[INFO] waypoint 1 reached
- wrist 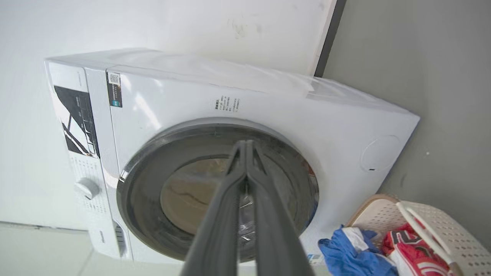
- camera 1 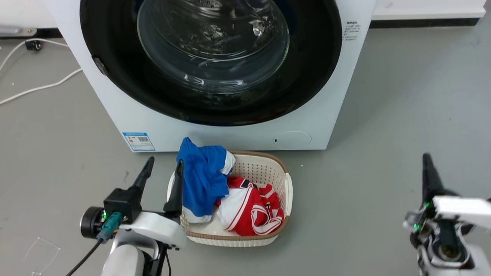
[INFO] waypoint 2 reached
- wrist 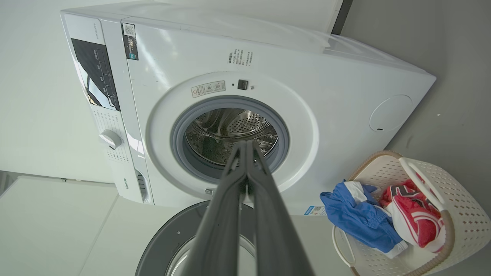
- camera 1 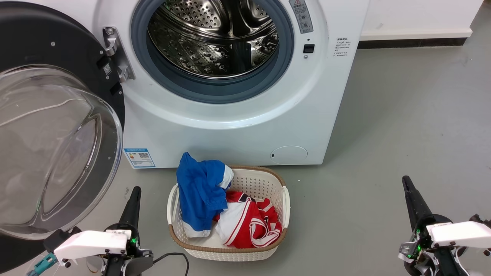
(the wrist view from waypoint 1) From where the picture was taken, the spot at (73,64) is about 0.34 m away.
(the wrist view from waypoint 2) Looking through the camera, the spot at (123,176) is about 0.62 m away.
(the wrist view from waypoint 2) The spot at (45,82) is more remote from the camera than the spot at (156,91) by 0.46 m.
